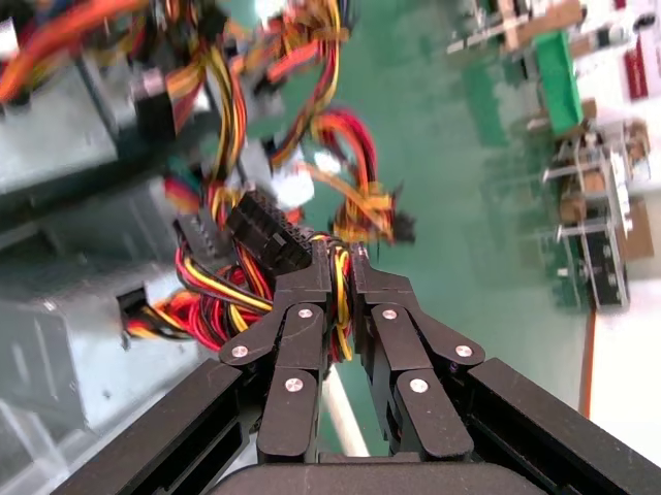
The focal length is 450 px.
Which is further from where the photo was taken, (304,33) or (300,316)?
(304,33)

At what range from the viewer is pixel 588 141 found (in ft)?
10.384

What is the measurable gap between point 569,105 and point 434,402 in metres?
3.241

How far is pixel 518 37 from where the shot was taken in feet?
8.830

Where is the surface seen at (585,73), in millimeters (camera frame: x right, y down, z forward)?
(1789, -1228, 3257)

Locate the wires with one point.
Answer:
(219, 288)

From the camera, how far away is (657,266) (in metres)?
3.546

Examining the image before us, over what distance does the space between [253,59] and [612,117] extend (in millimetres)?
3729

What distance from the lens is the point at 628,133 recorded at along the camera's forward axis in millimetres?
3233

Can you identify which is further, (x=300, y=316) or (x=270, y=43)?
(x=270, y=43)

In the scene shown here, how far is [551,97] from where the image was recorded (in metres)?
2.852

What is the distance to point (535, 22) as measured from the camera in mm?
2612

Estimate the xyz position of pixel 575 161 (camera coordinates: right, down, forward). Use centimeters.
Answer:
(168.0, -59.3, 317.0)

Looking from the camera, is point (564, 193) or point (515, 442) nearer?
point (515, 442)

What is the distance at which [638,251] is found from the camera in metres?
3.510

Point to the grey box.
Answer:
(23, 331)

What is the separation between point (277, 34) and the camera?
314 millimetres

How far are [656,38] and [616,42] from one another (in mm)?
428
